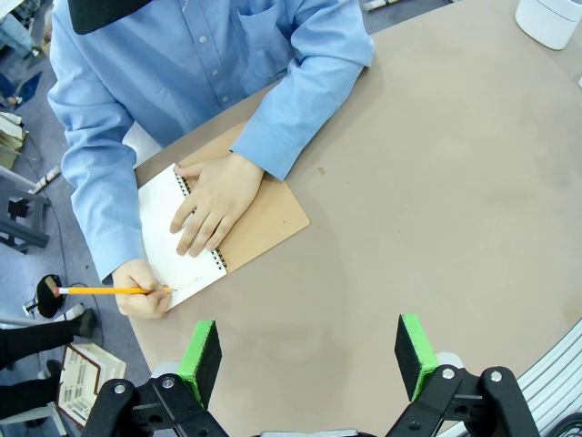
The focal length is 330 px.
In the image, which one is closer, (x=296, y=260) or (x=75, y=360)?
(x=296, y=260)

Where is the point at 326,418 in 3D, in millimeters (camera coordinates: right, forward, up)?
(49, 385, -260)

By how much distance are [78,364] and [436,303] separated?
4.837 feet

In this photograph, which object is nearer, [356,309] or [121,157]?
[356,309]

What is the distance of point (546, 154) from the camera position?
0.41 m

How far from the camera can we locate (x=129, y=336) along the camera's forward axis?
1.31m

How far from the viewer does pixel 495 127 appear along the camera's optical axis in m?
0.44

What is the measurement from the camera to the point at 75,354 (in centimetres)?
118.8

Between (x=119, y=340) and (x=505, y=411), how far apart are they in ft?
5.17

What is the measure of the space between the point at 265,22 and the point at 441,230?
1.329 feet

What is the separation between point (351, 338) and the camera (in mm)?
409

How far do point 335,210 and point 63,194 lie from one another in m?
1.81

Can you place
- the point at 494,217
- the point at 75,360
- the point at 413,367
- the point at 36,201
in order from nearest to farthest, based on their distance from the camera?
the point at 413,367 < the point at 494,217 < the point at 75,360 < the point at 36,201

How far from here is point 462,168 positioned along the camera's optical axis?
43.7cm

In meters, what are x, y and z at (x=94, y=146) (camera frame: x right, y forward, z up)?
(-0.319, 0.461, 0.125)

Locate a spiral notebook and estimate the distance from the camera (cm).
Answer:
(265, 214), 47.4 cm

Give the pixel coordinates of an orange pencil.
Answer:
(110, 289)

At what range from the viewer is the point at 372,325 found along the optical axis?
16.06 inches

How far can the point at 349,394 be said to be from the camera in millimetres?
389
